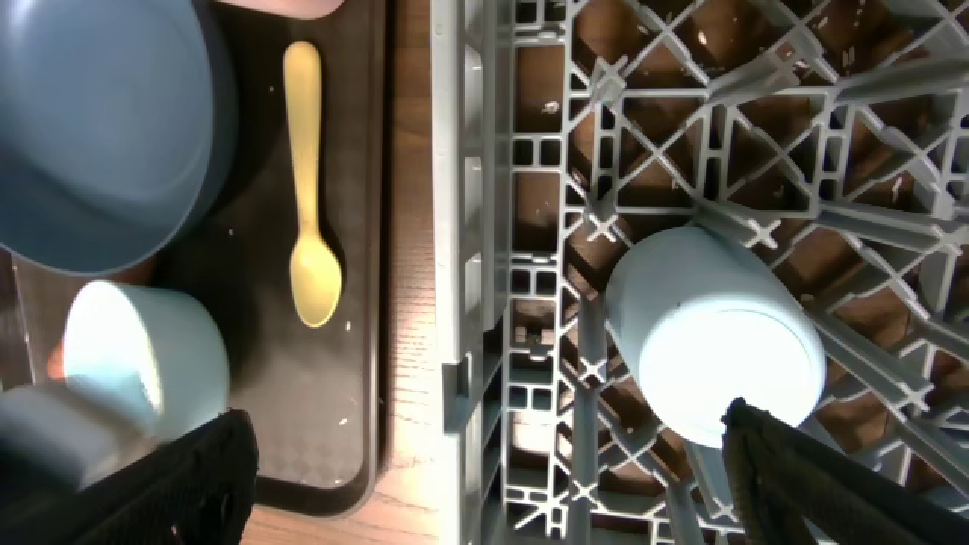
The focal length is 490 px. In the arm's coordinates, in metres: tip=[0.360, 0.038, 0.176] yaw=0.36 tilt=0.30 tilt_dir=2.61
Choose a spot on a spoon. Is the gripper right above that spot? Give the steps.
Spoon: at (314, 271)
Spot straight below the gripper: (542, 274)
Gap right in the picture ≈ -0.136 m
Gap up in the picture ≈ -0.006 m
Picture right, in the arm's axes = (cos(yaw), sin(yaw)) = (cos(0.36), sin(0.36)) = (0.936, 0.352)
Picture up, in the arm's axes = (-sin(yaw), cos(yaw)) = (-0.352, 0.936)
Move = gap right × picture right + gap up × picture up = -0.136 × (0.936, 0.352) + (-0.006) × (-0.352, 0.936) = (-0.125, -0.053) m
New position = tip + move = (0.360, 0.038) + (-0.125, -0.053) = (0.235, -0.015) m
Distance to move = √((-0.125)² + (-0.053)²) = 0.136 m
Lined up (within 0.02 m)? 0.136 ≥ 0.02, so no
